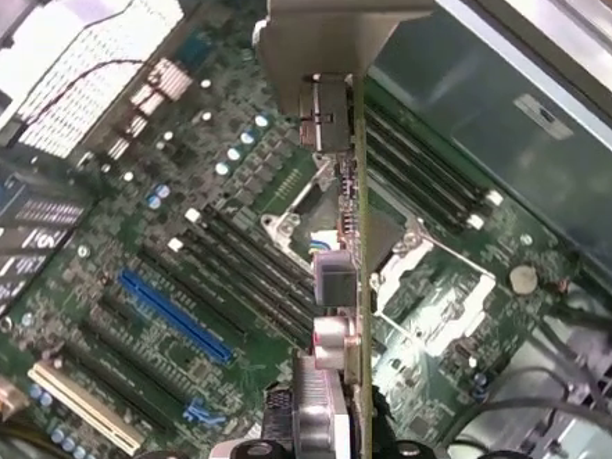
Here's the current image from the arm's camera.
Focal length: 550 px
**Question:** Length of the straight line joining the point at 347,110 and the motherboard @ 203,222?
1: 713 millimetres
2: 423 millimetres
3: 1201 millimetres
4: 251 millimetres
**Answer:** 4

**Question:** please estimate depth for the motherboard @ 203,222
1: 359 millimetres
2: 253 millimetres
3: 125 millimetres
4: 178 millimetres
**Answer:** 1

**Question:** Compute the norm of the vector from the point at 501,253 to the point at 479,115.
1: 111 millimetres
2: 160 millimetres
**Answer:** 1

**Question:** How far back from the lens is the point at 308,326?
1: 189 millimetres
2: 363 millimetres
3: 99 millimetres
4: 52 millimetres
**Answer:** 2

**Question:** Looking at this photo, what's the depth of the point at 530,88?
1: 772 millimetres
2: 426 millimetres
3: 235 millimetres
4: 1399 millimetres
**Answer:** 3

